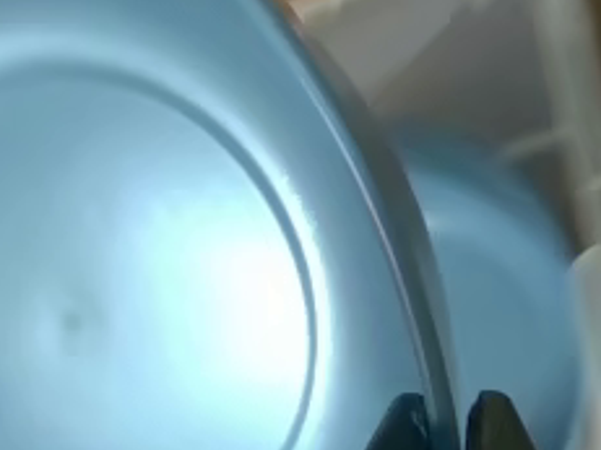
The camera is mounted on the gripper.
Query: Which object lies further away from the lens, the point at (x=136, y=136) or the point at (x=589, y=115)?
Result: The point at (x=589, y=115)
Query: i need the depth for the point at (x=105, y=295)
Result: 149 millimeters
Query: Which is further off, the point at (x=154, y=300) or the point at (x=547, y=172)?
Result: The point at (x=547, y=172)
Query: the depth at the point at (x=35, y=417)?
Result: 156 millimeters
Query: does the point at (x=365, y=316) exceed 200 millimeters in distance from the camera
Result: Nope
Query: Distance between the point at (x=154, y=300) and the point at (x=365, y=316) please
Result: 37 millimeters
